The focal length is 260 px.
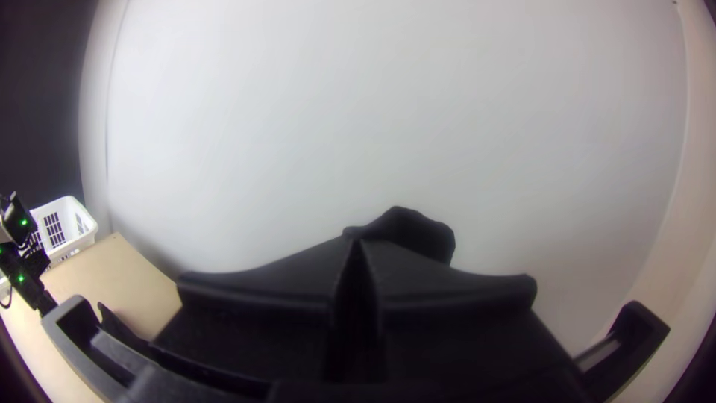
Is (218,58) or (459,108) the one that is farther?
(218,58)

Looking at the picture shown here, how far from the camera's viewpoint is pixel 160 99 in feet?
1.676

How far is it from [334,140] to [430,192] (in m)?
0.182

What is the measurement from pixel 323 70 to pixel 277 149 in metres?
0.164

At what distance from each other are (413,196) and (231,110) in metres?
0.386

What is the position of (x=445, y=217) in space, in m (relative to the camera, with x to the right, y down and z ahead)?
(0.148, 0.079, 0.414)

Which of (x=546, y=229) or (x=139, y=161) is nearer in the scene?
(x=546, y=229)

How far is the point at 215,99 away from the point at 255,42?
14.9 centimetres

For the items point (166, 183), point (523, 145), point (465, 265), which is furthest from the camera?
point (166, 183)

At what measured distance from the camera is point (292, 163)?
0.450 meters

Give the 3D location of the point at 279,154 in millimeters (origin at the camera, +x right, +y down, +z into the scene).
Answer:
(-145, -30, 453)

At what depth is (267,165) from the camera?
0.463 meters

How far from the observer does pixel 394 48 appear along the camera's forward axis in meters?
0.377

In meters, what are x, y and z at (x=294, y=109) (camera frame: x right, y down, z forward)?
(-0.111, -0.108, 0.430)

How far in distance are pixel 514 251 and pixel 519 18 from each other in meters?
0.426

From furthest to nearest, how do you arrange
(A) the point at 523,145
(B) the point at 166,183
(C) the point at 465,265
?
(B) the point at 166,183, (C) the point at 465,265, (A) the point at 523,145

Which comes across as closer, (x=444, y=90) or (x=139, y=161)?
(x=444, y=90)

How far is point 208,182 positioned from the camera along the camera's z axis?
50.8 cm

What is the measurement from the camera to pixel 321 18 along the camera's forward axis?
390mm

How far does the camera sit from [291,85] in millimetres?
424

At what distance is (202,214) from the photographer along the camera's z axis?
0.532m

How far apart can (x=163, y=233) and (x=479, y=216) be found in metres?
0.831

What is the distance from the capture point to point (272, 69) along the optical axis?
0.427m
